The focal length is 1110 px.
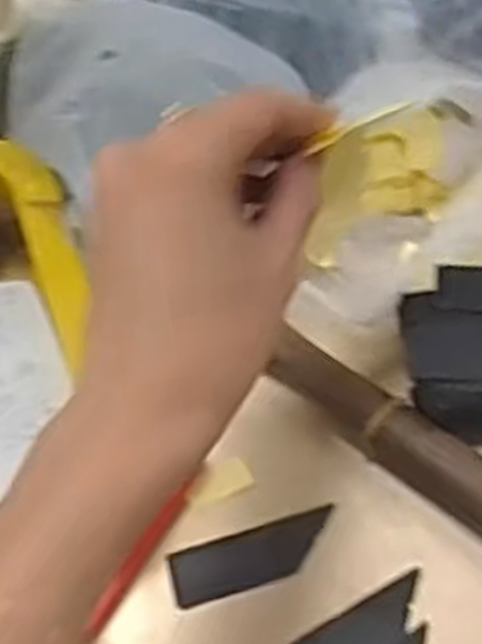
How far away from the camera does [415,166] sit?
0.508 metres

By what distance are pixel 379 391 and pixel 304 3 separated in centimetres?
18.4

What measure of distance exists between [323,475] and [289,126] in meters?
0.152

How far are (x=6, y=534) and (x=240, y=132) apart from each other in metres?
0.132

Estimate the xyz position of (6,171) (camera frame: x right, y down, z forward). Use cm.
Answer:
(-10.0, -6.5, 48.7)

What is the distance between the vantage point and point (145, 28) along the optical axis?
46.8 centimetres

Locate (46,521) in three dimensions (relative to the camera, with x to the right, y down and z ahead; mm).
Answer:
(-50, 52, 300)

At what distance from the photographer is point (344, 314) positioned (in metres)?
0.462

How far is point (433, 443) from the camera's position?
431mm

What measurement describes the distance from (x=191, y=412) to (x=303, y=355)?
0.141m

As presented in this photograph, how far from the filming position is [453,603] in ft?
1.352

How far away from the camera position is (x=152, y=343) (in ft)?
1.042

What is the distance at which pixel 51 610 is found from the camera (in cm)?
29.5

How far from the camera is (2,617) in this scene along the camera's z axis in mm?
288

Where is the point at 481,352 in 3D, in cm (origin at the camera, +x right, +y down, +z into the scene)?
(9.5, 1.2, 43.4)

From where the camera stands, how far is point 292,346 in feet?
1.492
